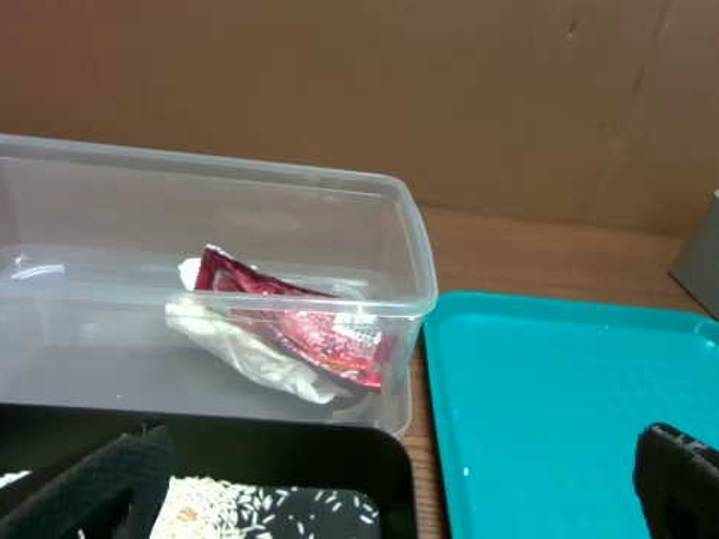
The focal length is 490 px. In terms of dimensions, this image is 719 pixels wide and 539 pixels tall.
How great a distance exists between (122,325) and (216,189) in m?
0.18

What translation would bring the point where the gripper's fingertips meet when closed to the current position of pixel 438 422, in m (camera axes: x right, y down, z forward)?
(0.041, 0.061, 0.203)

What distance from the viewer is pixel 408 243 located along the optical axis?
1.029 ft

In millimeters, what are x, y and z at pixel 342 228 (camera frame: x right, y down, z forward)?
(-13, -34, 408)

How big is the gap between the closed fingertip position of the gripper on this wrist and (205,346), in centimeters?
17.2

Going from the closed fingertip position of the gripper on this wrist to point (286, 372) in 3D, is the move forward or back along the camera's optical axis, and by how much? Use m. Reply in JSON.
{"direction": "forward", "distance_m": 0.170}

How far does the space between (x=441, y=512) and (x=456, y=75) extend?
1.491 feet

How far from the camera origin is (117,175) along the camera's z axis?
38.4 cm

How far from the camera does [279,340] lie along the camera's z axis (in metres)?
0.25

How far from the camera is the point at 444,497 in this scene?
0.889 ft

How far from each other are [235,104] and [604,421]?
501 mm

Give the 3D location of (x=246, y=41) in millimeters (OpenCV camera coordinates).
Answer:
(-121, -248, 540)

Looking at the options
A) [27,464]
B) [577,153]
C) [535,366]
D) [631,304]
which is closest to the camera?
[27,464]

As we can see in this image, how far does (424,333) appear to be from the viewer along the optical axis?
0.37 metres

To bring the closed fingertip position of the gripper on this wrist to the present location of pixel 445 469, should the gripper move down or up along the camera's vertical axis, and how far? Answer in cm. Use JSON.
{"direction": "down", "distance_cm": 7.9}

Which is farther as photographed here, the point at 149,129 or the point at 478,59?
the point at 149,129

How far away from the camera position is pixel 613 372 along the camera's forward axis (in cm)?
37.2

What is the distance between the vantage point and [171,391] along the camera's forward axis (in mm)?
268

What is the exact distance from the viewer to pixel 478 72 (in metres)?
0.54

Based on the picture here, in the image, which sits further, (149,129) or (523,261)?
(149,129)

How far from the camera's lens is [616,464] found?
0.29 m

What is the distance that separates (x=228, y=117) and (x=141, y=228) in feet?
0.76

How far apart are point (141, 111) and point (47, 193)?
0.788ft

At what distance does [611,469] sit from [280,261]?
296 mm

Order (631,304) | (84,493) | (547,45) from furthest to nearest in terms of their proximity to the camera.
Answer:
(547,45), (631,304), (84,493)

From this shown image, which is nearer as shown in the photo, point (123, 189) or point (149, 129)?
point (123, 189)

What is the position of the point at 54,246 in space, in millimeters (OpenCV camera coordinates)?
(-242, -19, 412)
